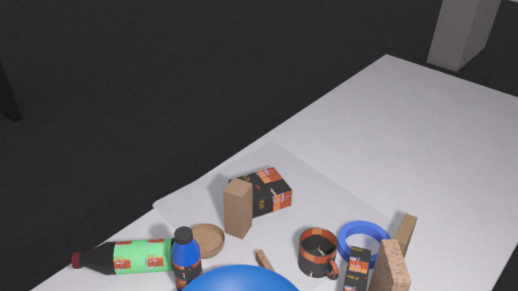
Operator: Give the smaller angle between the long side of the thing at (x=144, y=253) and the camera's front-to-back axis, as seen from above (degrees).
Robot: 84°
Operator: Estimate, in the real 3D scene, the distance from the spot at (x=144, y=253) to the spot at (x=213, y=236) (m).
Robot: 0.156 m
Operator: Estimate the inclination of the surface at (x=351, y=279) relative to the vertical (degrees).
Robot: 90°
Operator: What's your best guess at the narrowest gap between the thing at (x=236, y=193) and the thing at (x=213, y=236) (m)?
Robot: 0.010 m
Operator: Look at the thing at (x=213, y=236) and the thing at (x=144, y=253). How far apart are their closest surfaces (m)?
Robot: 0.006 m
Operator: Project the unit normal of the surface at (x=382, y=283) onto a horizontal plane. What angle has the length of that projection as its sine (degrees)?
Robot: 90°
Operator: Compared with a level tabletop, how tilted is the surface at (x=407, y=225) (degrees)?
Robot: 0°
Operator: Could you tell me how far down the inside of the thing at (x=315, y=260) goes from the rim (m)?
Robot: 0.060 m
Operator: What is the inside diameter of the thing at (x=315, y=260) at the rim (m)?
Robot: 0.067 m
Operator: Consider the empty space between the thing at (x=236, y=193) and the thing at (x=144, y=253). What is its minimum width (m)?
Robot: 0.095 m
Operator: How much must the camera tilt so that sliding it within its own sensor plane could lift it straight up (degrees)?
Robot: 37°
